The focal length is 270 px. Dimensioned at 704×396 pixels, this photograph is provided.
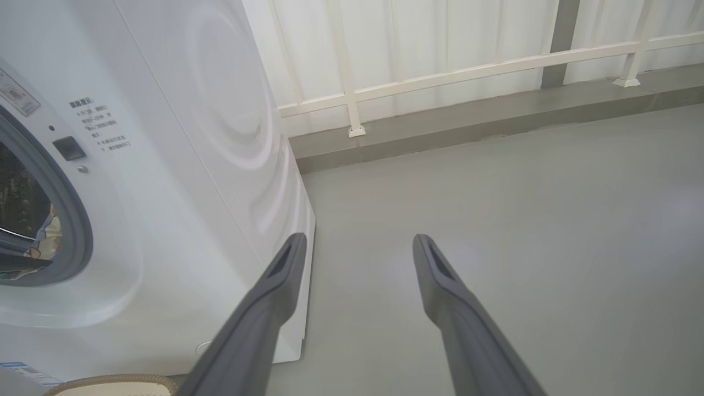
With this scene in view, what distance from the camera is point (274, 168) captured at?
546mm

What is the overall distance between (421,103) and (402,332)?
3.544 ft

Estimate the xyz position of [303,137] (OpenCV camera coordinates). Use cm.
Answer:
(-22.3, -39.0, 127.6)

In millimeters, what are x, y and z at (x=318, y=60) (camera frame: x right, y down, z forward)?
(-130, -655, 1098)

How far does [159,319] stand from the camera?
1.303ft

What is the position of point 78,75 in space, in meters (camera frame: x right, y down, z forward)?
(-0.212, -0.113, 0.201)

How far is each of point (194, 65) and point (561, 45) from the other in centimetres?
144.8

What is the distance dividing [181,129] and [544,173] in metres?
0.967

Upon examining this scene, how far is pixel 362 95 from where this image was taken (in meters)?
1.110

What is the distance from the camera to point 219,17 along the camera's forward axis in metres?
0.406

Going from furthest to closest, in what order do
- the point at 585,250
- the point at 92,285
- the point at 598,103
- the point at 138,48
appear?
the point at 598,103, the point at 585,250, the point at 92,285, the point at 138,48

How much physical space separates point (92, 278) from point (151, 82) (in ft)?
0.986

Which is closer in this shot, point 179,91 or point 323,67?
point 179,91

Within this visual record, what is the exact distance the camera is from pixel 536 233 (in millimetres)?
658

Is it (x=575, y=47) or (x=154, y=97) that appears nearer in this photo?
(x=154, y=97)

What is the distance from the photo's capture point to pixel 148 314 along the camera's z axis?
0.389 metres

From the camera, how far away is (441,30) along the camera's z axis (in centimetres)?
105.5

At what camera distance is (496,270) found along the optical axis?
1.965 feet

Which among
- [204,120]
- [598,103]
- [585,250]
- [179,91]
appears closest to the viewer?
[179,91]

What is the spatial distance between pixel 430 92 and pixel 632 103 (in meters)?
0.792

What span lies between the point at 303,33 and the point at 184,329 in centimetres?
109.9

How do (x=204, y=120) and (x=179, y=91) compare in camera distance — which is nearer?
(x=179, y=91)

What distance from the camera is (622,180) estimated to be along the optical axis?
29.33 inches
